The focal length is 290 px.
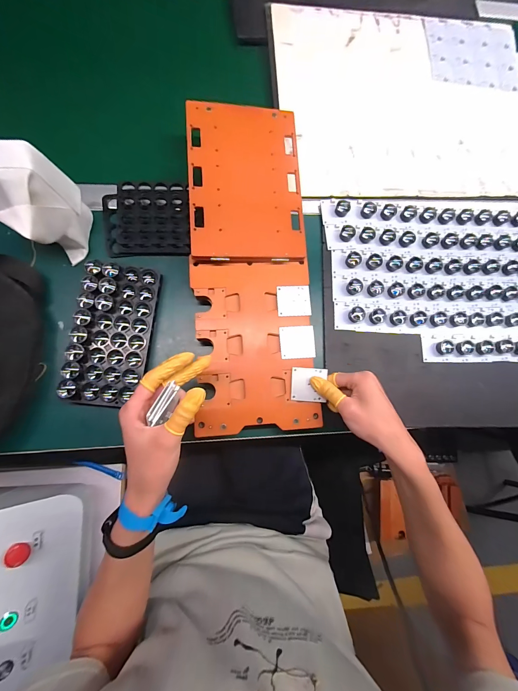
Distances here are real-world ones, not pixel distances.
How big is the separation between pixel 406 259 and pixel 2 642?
0.805m

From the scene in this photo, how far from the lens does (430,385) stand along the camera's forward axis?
1.467 ft

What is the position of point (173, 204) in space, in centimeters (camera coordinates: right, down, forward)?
(-13.1, -21.6, 44.1)

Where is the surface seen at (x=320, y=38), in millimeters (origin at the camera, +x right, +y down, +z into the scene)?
(109, -543, 509)

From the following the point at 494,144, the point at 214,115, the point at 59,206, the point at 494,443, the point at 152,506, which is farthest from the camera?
the point at 494,443

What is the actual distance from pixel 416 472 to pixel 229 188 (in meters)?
0.431

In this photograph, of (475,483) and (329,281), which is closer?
(329,281)

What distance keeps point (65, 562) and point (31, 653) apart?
110 mm

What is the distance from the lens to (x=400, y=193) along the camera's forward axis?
48.9cm

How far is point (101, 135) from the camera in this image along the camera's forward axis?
0.743 m

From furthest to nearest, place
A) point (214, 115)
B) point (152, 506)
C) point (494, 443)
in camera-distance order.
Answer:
point (494, 443) > point (214, 115) > point (152, 506)

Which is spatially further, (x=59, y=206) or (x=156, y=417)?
(x=59, y=206)

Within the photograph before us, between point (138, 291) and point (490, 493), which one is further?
point (490, 493)

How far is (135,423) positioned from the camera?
28.6cm

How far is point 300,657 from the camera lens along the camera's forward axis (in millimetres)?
268

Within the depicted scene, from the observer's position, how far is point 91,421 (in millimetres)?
422

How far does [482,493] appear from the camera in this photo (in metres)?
1.259

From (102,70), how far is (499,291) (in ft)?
3.088

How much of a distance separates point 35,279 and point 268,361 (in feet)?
1.116

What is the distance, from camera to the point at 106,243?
0.430 meters

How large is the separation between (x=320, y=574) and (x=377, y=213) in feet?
1.912

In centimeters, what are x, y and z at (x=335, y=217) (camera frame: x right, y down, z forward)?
(12.4, -20.7, 46.6)

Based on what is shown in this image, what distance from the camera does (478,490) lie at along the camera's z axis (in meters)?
1.269
